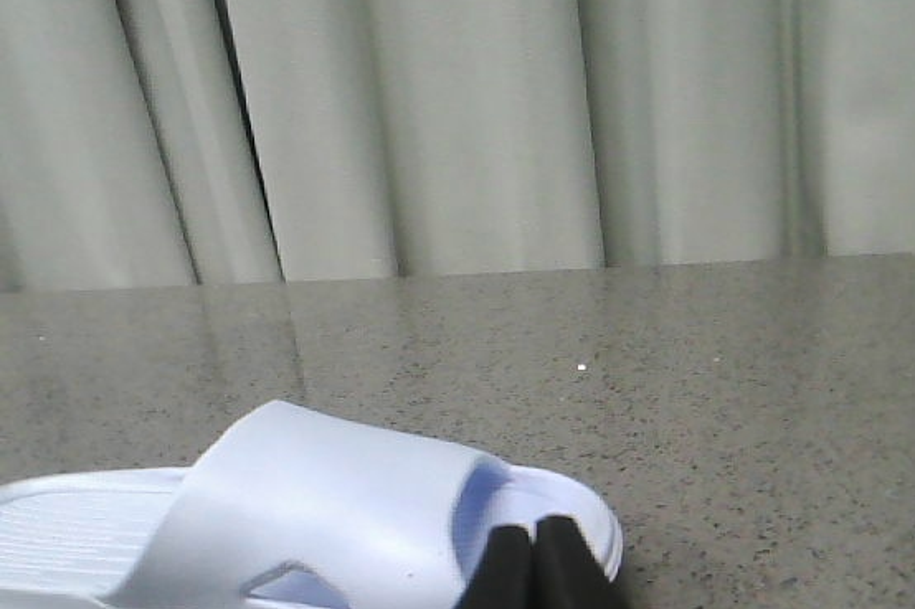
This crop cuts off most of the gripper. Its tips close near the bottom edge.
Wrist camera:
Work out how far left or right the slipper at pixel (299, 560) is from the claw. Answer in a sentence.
The lateral move that lines the hand up with the slipper at pixel (299, 560) is 6.4 centimeters to the left.
